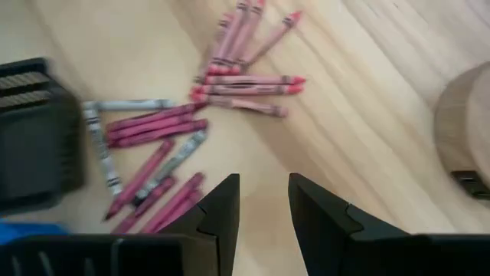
- Suppose the grey crayon at x=93, y=119 were carried across to the other side of the gripper. Would the gripper then be to the right of it, as the camera sees it?
- No.
- To push the grey crayon at x=93, y=119 closer to the grey-silver crayon at x=187, y=149, which way in the camera image should the gripper shove it, right or left?
- Right.
- Would the black basket at x=41, y=126 mostly fit inside a crop of the image's left half?
- Yes.
- I want to add a text label beside the thin crayon at x=123, y=199 on its side away from the gripper. Should it go to the right or left of the thin crayon at x=123, y=199?
- Left.
